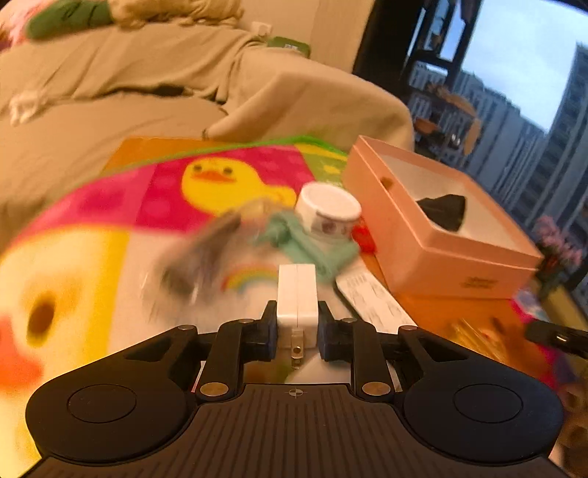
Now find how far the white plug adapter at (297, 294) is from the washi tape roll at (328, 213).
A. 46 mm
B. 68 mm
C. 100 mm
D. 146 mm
C
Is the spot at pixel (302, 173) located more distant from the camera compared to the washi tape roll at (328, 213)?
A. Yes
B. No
A
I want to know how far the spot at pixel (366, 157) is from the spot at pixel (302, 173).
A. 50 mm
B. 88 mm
B
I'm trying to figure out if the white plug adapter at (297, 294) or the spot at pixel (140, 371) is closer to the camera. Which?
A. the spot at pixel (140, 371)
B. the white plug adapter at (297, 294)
A
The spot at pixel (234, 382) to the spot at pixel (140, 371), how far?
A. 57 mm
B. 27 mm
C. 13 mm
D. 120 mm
B
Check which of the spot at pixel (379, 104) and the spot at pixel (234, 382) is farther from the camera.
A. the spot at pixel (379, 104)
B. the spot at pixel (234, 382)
A
